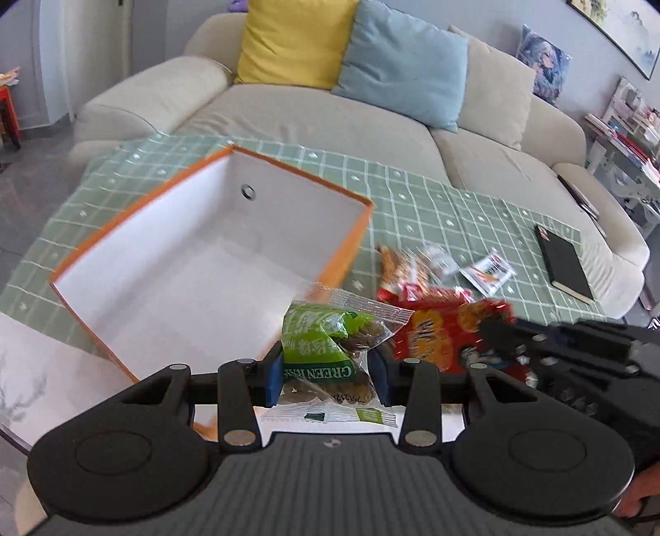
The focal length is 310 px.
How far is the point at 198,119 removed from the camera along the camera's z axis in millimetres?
680

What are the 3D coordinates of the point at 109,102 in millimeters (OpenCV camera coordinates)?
(-583, -458, 554)

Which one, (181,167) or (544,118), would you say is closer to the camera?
(181,167)

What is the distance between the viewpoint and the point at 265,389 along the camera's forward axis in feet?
0.313

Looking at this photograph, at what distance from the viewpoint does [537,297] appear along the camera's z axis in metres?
0.487

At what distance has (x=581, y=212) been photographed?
0.830m

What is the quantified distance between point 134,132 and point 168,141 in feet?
0.424

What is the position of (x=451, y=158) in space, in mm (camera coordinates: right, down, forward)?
(345, -339, 794)

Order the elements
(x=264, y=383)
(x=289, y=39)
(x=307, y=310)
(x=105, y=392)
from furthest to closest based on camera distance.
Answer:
(x=289, y=39) > (x=105, y=392) > (x=307, y=310) > (x=264, y=383)

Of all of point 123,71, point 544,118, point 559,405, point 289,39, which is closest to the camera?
point 559,405

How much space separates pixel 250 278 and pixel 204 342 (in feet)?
0.346

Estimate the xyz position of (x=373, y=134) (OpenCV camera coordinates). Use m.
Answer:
(0.113, -0.378, 0.755)

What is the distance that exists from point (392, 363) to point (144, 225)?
0.315 meters

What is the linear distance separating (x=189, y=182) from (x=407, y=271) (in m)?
0.303

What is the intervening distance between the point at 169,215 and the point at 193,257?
7.4 cm

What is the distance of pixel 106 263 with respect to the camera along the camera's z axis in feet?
0.867

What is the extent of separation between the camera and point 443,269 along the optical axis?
1.400 feet

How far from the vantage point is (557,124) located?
1.050 meters

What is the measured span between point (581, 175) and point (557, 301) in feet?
3.420

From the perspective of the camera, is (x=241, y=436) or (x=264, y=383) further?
(x=264, y=383)

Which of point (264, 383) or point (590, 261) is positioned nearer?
point (264, 383)

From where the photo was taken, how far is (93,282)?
0.829 feet

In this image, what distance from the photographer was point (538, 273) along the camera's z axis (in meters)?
0.533
